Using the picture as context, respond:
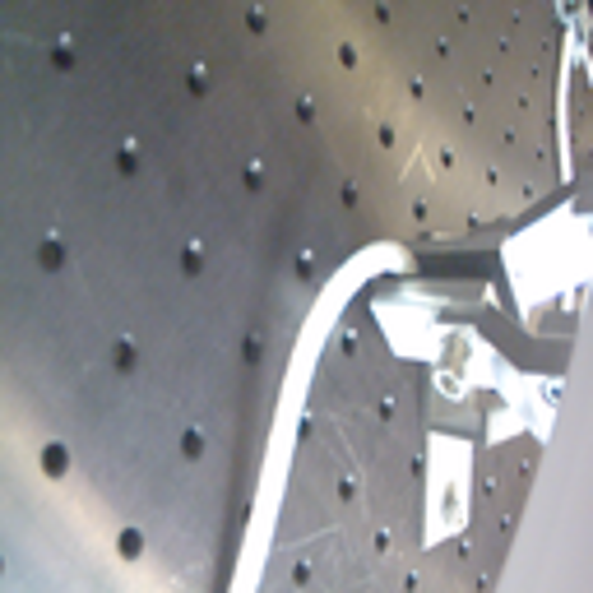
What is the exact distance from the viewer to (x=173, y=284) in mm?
119

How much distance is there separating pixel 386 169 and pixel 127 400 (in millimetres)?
104

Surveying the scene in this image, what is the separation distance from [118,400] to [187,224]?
0.037 meters

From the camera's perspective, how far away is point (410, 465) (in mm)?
170

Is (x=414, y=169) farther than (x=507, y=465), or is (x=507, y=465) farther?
(x=507, y=465)

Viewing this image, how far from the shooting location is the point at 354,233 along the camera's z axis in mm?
155

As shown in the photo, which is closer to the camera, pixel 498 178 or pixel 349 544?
pixel 349 544

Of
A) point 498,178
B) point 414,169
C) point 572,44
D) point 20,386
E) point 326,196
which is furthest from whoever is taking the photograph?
point 572,44

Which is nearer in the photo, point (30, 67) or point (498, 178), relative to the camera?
point (30, 67)

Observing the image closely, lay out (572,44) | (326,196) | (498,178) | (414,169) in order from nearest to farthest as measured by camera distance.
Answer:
1. (326,196)
2. (414,169)
3. (498,178)
4. (572,44)

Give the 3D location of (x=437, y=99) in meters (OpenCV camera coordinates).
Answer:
(0.058, -0.059, 0.183)

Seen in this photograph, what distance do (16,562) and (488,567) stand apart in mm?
199

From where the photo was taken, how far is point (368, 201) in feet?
0.520

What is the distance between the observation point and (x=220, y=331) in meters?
0.126

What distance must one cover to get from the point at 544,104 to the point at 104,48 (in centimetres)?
23.6

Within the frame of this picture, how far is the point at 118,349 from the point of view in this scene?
0.110m

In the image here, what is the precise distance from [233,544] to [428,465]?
8.1cm

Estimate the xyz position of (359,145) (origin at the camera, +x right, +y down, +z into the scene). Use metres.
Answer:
(0.022, -0.037, 0.156)

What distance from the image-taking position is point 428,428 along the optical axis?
17.3 cm

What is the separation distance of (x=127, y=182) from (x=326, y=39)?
0.076 metres

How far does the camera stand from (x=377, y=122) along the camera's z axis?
16.2 centimetres

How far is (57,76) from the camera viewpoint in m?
0.101

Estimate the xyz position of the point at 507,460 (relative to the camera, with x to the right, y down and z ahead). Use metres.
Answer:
(0.103, 0.059, 0.213)
